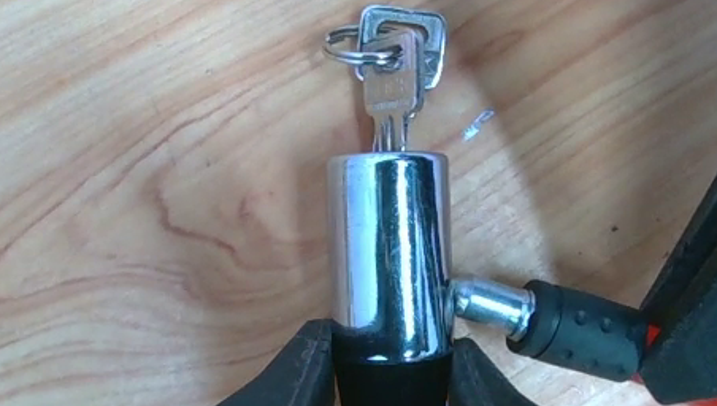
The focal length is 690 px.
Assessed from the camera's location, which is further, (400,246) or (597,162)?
(597,162)

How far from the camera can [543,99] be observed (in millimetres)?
157

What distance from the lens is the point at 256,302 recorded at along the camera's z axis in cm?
15.0

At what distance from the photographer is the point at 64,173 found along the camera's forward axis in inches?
5.76

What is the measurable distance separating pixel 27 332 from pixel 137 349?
0.02 metres

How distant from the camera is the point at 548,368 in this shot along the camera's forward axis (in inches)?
6.17

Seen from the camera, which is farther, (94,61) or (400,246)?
(94,61)

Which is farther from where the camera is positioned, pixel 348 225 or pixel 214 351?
pixel 214 351

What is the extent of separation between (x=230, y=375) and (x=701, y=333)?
0.318 feet

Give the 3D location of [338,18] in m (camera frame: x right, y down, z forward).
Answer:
(-0.004, -0.039, 0.152)

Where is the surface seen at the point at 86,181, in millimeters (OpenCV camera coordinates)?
(-57, -4, 147)

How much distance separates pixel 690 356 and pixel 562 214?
0.144 feet

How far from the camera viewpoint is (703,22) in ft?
0.53

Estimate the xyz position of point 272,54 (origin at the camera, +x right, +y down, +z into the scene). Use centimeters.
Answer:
(-1.8, -3.1, 15.1)

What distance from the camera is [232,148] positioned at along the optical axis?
0.15 m

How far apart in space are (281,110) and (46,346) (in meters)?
0.07

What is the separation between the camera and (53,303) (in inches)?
5.74

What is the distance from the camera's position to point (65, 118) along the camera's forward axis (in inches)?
5.76

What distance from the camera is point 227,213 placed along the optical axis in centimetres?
15.0

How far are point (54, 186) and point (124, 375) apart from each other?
0.04 meters
